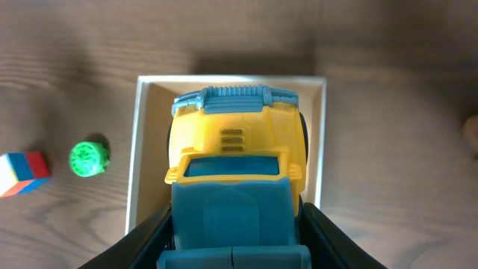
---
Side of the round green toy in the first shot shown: left.
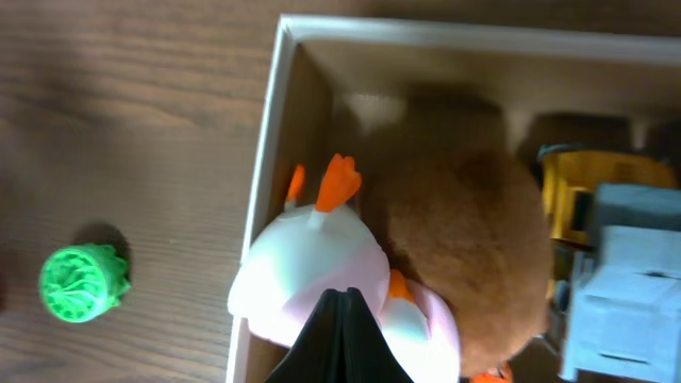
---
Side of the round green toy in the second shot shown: left.
